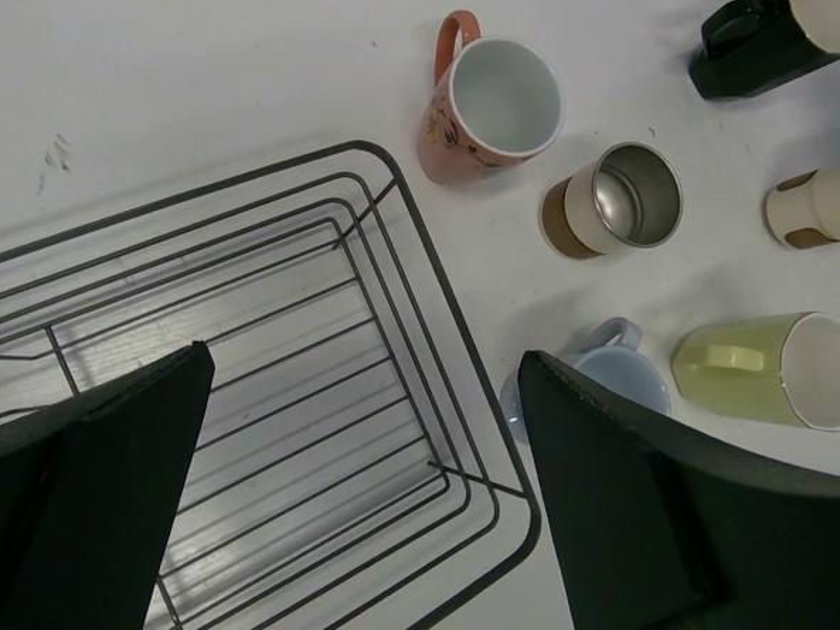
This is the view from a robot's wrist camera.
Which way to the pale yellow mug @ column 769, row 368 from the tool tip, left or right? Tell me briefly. Looks like right.
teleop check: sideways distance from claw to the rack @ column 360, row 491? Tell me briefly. Around 1.2cm left.
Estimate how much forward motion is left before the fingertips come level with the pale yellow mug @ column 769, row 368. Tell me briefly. Roughly 12.4cm.
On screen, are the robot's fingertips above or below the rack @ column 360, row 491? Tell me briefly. In the image, the robot's fingertips are above the rack @ column 360, row 491.
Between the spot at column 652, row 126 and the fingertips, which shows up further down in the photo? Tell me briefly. In the photo, the fingertips appear further down.
